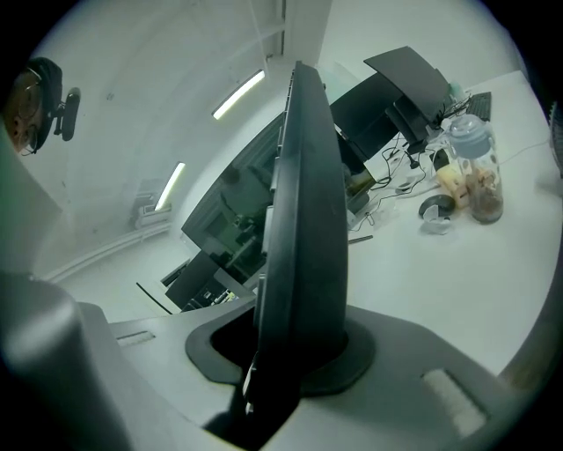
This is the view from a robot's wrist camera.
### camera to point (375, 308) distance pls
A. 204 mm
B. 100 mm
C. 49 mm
A

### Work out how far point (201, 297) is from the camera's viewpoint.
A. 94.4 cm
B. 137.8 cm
A

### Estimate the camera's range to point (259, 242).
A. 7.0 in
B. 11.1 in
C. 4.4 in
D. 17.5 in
D

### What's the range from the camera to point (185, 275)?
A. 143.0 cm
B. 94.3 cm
B

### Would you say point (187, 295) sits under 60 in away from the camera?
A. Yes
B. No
A

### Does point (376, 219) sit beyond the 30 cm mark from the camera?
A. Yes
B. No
A

